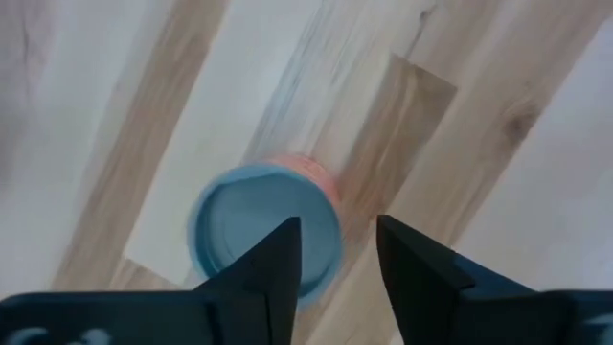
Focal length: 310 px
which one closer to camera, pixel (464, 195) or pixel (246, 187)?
pixel (246, 187)

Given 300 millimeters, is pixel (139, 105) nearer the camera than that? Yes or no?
yes

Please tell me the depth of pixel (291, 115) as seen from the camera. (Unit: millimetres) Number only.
177

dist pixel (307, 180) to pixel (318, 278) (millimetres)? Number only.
43

